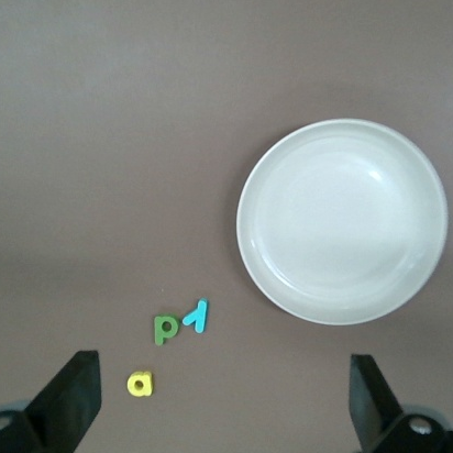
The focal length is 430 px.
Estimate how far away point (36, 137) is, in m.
0.417
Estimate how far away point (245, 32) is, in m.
0.400
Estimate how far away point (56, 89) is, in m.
0.410
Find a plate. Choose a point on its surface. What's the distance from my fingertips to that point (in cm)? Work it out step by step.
Where the fingertips would meet: pixel (228, 363), depth ≈ 16.4 cm
Plate: pixel (343, 209), depth ≈ 42.2 cm
Ahead = object depth − fingertip depth = 42.2 − 16.4 = 25.8 cm
Right of the fingertips ≈ 9.7 cm
Down from the fingertips ≈ -5.9 cm
Straight-line distance = √(ahead² + right² + down²) = √(25.8² + 9.7² + (-5.9)²) = 28.2 cm
